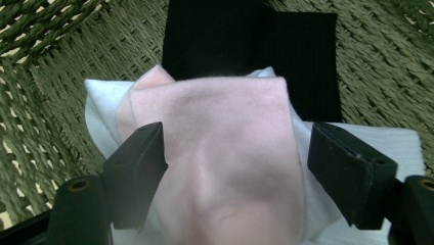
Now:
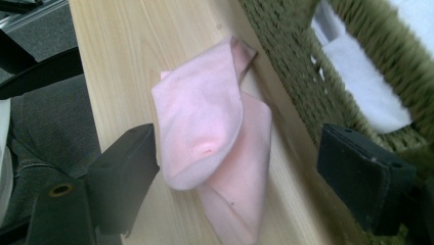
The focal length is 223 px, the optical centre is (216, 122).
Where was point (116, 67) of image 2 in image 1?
out of view
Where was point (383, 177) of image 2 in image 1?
on the gripper
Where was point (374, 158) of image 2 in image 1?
on the gripper
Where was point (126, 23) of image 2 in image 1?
out of view
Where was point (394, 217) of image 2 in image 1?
on the gripper
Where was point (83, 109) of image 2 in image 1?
out of view
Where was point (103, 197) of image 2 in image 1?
on the gripper
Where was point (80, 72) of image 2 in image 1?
out of view
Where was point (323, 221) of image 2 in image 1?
out of view
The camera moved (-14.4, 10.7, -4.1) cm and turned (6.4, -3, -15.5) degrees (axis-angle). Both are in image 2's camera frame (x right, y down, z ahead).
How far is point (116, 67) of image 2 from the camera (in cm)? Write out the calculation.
In image 1: out of view, so can't triangulate
Depth: about 23.0 cm
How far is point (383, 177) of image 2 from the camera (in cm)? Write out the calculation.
In image 1: it moves with the camera, so can't triangulate
Depth: about 6.2 cm
